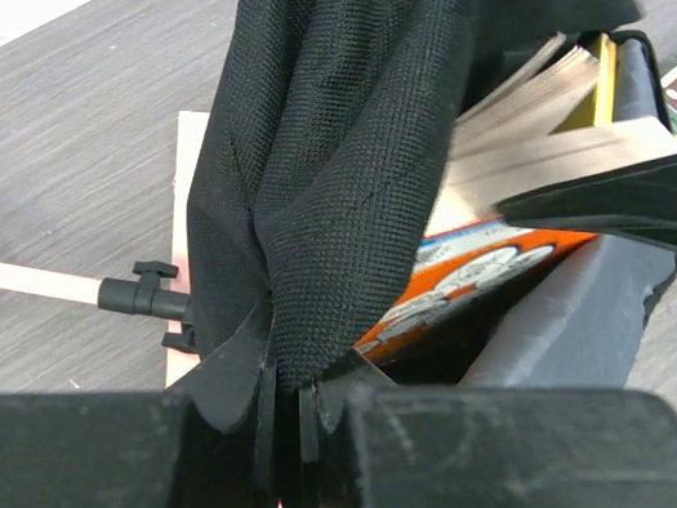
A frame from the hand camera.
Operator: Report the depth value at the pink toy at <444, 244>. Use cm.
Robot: Not in the image
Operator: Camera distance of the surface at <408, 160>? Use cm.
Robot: 10.3 centimetres
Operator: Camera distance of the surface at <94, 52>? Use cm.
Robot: 56.6 centimetres
